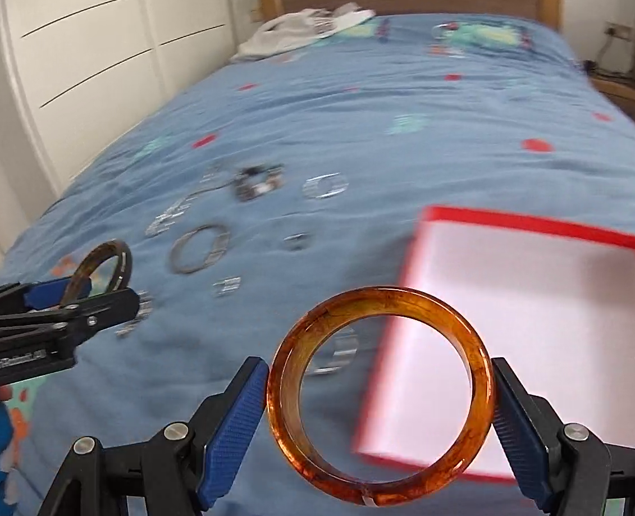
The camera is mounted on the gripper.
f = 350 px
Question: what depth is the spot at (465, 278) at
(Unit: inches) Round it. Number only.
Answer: 10

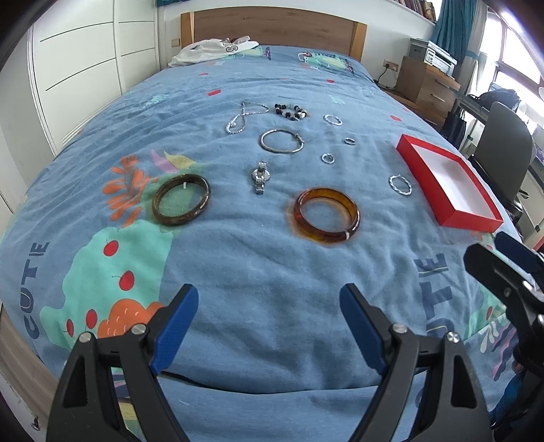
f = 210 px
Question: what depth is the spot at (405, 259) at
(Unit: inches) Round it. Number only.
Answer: 8

